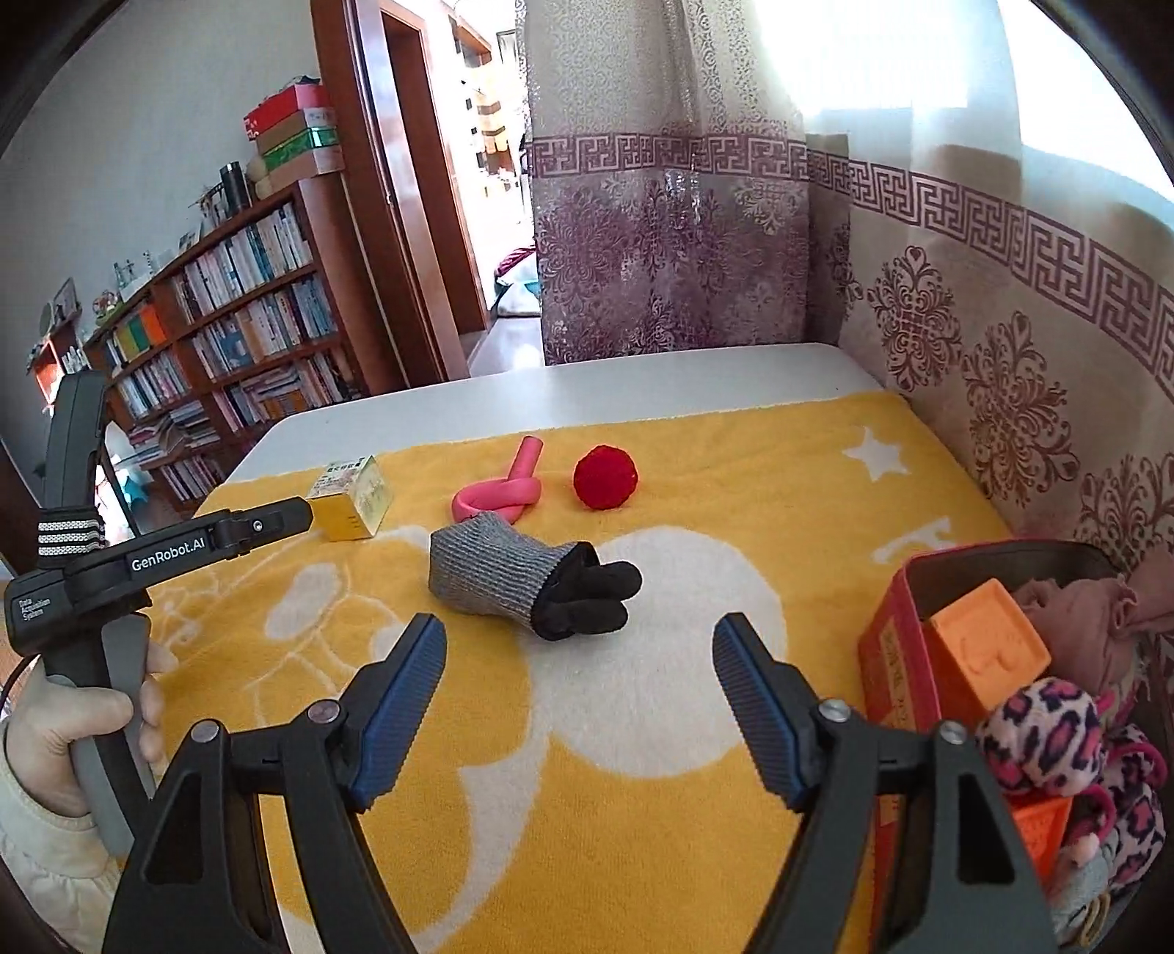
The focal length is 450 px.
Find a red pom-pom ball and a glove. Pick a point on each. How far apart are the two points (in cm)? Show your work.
Red pom-pom ball: pixel (605, 475), depth ≈ 28.6 cm
Glove: pixel (486, 568), depth ≈ 22.0 cm
Offset in the image plane ≈ 8.0 cm
Depth offset = 28.6 − 22.0 = 6.6 cm
Total distance = √(offset in the image plane² + depth offset²) = √(8.0² + 6.6²) = 10.4 cm
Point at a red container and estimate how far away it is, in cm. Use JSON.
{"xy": [894, 657], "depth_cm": 14.7}
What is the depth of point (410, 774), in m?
0.18
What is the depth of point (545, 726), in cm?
19.4
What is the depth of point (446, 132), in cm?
171.5
